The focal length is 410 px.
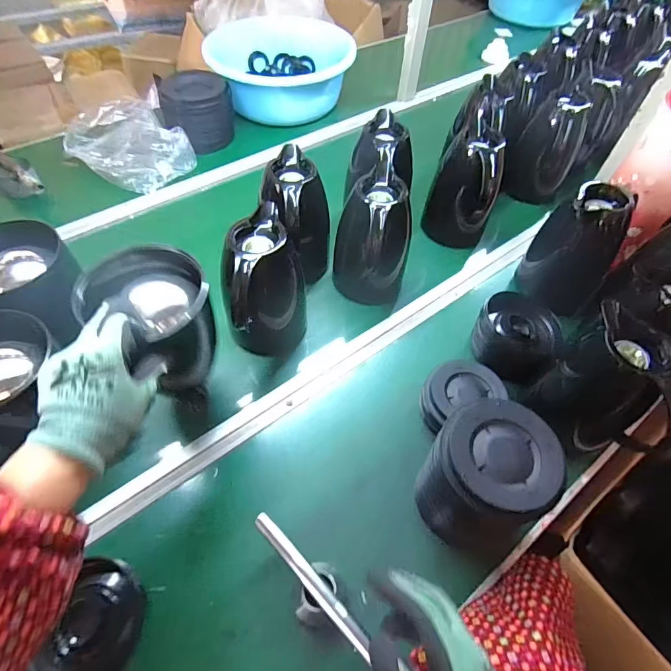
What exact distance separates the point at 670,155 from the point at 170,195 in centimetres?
91.8

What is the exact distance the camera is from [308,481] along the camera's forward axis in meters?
0.558

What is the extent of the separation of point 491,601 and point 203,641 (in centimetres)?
32.2

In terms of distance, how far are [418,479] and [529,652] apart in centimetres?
22.2

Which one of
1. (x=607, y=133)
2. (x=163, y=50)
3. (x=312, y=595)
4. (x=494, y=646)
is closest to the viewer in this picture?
(x=494, y=646)

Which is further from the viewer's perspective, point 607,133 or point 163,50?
point 163,50

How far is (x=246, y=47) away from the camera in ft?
3.768

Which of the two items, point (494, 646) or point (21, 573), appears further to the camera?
point (494, 646)

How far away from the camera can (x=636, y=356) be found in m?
0.494

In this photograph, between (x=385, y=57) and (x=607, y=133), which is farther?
(x=385, y=57)

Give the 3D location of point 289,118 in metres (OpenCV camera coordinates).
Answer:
(-0.123, -0.579, 1.100)

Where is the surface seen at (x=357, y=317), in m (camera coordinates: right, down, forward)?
(0.040, -0.032, 0.754)

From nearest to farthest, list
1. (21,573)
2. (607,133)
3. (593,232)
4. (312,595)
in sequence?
(21,573), (312,595), (593,232), (607,133)

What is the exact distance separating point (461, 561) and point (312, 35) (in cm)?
135.1

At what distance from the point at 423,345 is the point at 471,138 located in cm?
38.9

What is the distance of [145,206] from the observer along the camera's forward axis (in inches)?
34.17

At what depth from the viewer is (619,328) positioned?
1.618ft

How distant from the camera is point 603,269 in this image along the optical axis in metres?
0.665

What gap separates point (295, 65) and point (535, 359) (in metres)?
1.082

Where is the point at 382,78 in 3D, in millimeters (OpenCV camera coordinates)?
(139, -756, 1212)

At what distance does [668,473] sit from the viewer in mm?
689

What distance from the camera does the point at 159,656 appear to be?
1.471ft

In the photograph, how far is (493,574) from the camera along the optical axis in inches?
20.26
